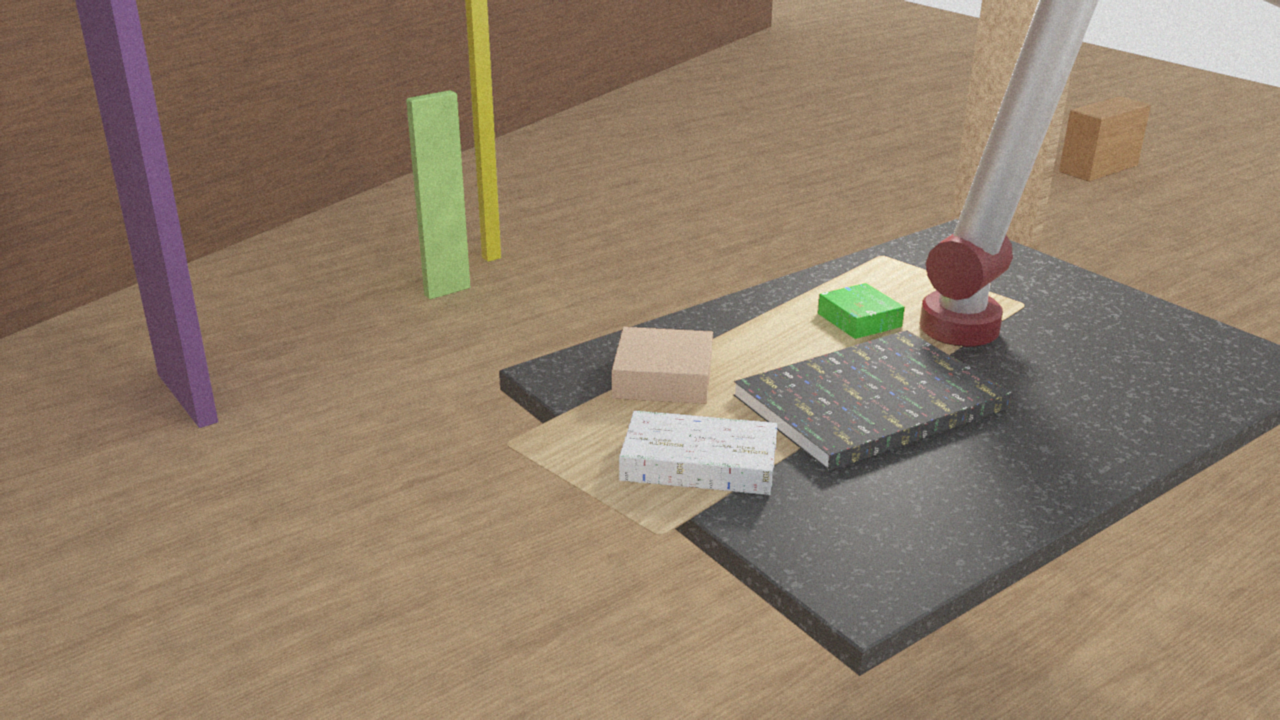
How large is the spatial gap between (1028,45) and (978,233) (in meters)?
0.21

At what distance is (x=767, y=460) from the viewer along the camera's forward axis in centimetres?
109.5

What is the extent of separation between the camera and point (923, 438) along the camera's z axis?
1184mm

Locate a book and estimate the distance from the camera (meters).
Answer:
[870, 398], 1.215 meters

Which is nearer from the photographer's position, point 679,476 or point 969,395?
point 679,476

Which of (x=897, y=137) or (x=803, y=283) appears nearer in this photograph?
(x=803, y=283)

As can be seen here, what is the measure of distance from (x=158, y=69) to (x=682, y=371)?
2515 mm

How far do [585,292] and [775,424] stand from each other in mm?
2165

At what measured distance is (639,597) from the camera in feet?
7.04

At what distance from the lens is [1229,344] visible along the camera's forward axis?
1.37 m

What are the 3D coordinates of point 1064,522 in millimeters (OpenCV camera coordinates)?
(384, 147, 1062)

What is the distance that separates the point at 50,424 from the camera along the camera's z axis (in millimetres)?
2658

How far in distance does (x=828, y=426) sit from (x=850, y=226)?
2641mm

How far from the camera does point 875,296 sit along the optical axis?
140.6cm

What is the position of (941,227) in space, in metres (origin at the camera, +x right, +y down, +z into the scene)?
(0.430, -0.189, 1.675)

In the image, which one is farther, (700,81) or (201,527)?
(700,81)

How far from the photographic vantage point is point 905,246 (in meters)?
1.61

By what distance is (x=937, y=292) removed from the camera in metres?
1.40
